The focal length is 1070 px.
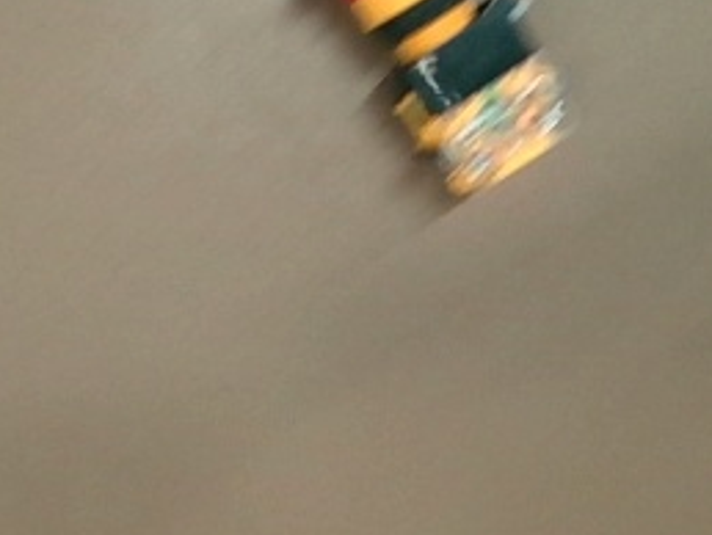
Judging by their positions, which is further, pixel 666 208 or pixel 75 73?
pixel 666 208

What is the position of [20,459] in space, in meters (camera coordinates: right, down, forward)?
(-0.099, 0.056, 0.302)

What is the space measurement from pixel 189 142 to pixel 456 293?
9.2cm

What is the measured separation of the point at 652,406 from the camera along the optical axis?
1.133ft

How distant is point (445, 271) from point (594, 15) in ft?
0.286

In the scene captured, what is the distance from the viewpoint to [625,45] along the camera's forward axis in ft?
1.117

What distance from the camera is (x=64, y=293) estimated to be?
304 mm

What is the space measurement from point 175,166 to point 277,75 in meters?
0.040

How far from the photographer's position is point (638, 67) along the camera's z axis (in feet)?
1.121

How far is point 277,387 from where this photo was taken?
1.046ft

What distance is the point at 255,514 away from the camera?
31.8 cm

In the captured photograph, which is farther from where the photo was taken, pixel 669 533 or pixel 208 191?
pixel 669 533

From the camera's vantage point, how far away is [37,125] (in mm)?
301

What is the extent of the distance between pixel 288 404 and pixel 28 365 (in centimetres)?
7.8

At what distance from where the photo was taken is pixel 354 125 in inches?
12.68

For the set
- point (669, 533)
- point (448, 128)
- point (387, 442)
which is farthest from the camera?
point (669, 533)

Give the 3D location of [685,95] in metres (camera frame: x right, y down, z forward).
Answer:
(0.097, -0.051, 0.345)

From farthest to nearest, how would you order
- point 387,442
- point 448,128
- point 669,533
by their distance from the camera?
point 669,533
point 387,442
point 448,128

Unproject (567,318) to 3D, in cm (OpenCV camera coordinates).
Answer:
(6.3, 1.6, 33.9)

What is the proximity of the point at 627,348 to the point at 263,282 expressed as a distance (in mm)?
114

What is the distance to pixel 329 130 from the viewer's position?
32.0cm

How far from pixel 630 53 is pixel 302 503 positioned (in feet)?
0.545

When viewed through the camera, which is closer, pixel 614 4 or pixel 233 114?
pixel 233 114
